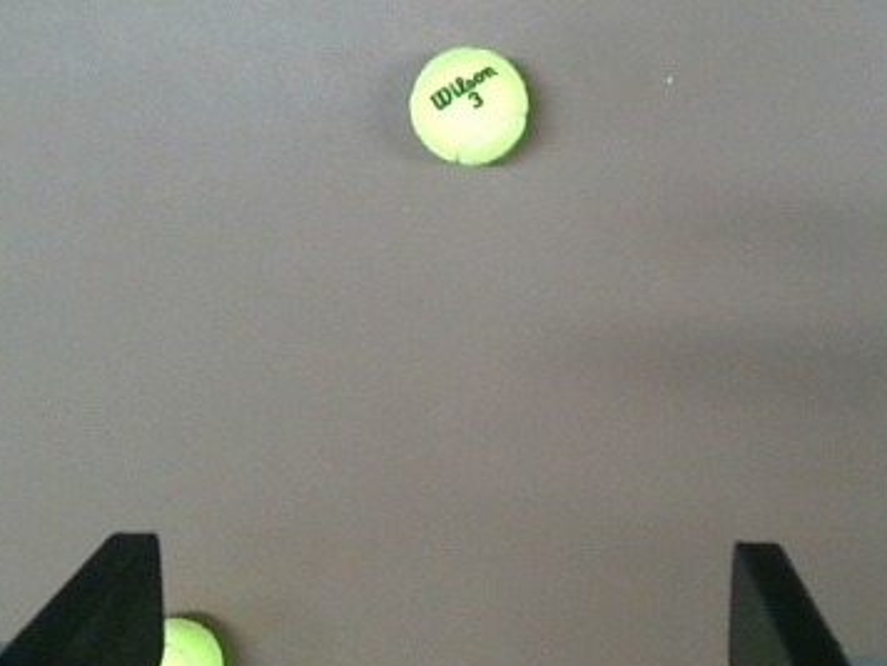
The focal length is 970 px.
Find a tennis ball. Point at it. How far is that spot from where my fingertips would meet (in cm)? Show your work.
Where the fingertips would meet: pixel (448, 595), depth ≈ 16.4 cm
Tennis ball: pixel (469, 96), depth ≈ 54.1 cm
Ahead = object depth − fingertip depth = 54.1 − 16.4 = 37.7 cm
Right of the fingertips ≈ -1.1 cm
Down from the fingertips ≈ -13.7 cm
Total distance = √(ahead² + right² + down²) = √(37.7² + (-1.1)² + (-13.7)²) = 40.1 cm
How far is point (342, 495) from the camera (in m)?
0.64
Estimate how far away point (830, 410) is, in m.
0.62
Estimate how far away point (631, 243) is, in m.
0.61
